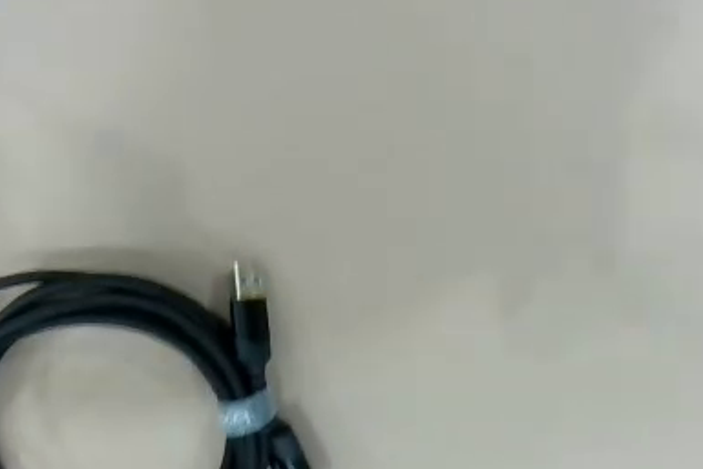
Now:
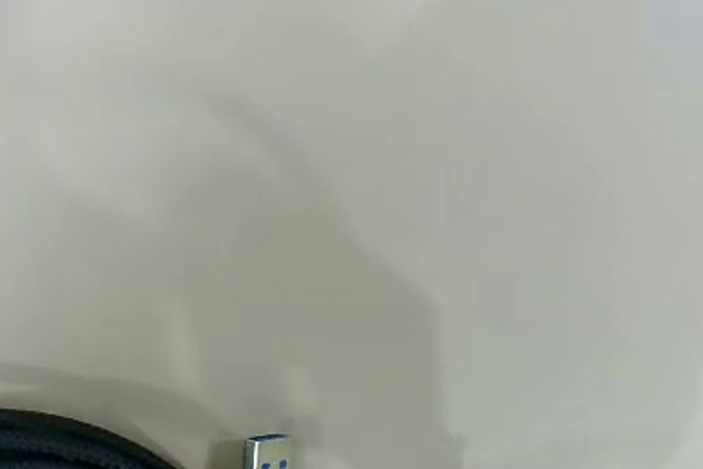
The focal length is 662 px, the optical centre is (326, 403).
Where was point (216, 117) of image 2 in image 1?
[184, 73]
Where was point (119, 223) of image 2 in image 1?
[135, 145]
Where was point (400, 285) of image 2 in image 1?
[315, 153]
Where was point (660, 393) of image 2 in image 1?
[522, 201]
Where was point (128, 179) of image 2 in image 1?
[137, 118]
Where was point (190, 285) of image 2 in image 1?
[184, 174]
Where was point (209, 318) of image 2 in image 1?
[198, 193]
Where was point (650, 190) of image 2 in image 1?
[477, 64]
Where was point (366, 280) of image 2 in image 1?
[292, 153]
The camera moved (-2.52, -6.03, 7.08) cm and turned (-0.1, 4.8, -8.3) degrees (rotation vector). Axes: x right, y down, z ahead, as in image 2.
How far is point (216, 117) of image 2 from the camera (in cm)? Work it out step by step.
Match in image 1: (184, 73)
Lens distortion: too large to triangulate
Depth ≈ 12.5 cm
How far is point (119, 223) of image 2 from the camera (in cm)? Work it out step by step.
Match in image 1: (135, 145)
Lens distortion: too large to triangulate
Depth ≈ 13.0 cm
